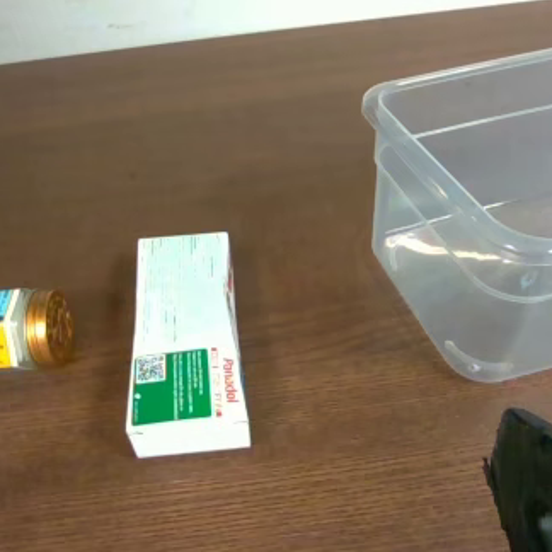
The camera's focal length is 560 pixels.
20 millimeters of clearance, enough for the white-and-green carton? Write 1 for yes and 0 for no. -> 0
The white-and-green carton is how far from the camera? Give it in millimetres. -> About 235 millimeters.
